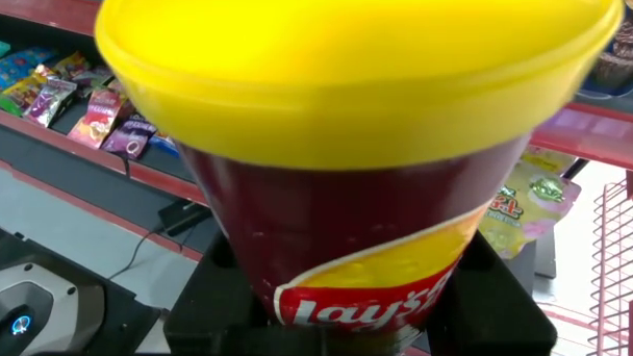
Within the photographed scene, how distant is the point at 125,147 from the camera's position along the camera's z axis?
0.793 meters

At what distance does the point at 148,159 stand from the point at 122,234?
0.605 metres

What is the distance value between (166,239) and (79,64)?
1.913ft

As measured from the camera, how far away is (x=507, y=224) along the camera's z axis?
0.527 m

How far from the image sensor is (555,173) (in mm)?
509

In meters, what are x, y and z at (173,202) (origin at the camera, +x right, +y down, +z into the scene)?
(-0.481, 0.082, 1.149)

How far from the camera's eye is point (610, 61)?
226 millimetres

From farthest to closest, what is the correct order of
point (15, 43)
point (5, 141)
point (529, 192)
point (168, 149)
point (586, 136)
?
point (5, 141)
point (15, 43)
point (168, 149)
point (529, 192)
point (586, 136)

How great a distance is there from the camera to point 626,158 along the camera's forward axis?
260 mm

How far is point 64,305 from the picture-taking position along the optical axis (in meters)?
0.341

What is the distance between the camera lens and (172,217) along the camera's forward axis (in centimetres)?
111.3

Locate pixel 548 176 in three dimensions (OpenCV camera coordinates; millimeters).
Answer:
(312, -2, 474)

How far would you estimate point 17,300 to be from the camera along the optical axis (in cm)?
34.7

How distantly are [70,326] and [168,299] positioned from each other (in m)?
0.874

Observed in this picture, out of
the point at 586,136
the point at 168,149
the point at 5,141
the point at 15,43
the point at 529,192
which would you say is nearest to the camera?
the point at 586,136

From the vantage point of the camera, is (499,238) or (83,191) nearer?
(499,238)

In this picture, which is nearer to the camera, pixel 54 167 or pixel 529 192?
pixel 529 192

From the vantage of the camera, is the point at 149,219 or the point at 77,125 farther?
the point at 149,219

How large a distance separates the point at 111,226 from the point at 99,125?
56.6 cm

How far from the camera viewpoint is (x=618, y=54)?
220 millimetres

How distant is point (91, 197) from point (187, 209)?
0.396 m

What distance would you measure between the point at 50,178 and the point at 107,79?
1.950 ft

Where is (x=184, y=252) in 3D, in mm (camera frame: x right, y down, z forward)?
(-435, 245, 1130)
